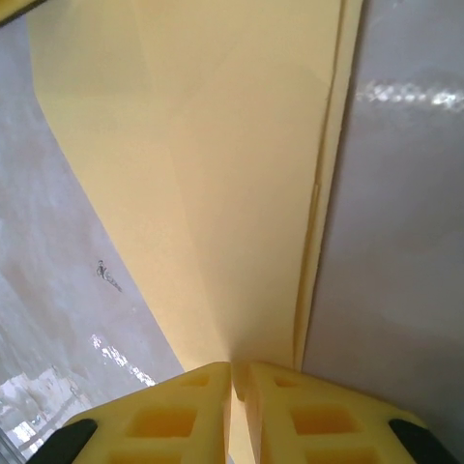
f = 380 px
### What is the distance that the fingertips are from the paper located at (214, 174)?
It measures 5.1 centimeters.

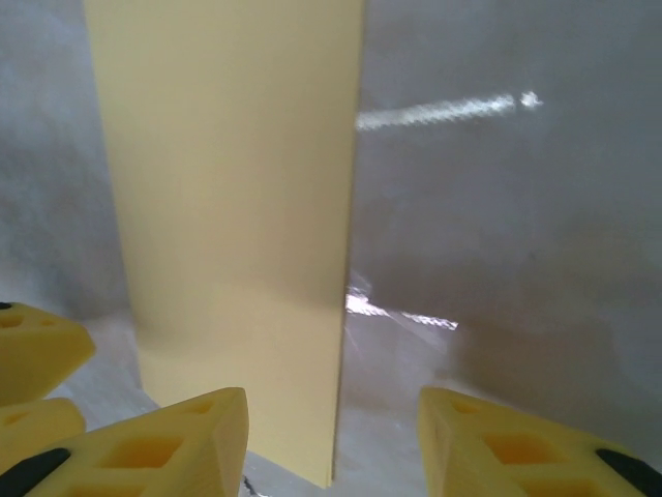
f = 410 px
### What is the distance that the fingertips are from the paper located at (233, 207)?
It measures 6.3 centimeters.

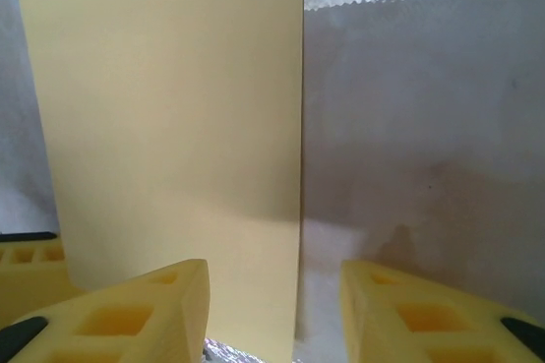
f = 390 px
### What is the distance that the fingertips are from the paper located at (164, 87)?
It measures 6.0 centimeters.

